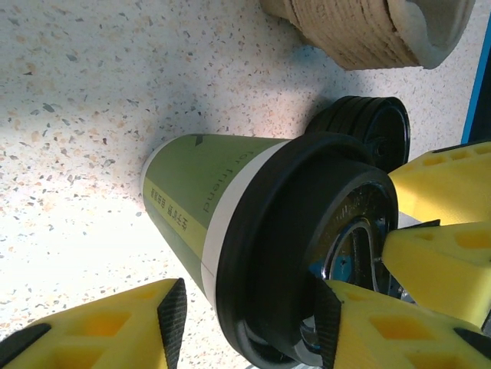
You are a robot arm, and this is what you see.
1. If a pointer moved straight across the picture from left to right, would it pass the green paper coffee cup @ [188, 208] before the black lid @ [307, 254]?
A. yes
B. no
A
2. If the black lid @ [307, 254] slides right in the image, does the sideways gap between it and the green paper coffee cup @ [188, 208] get smaller?
A. no
B. yes
A
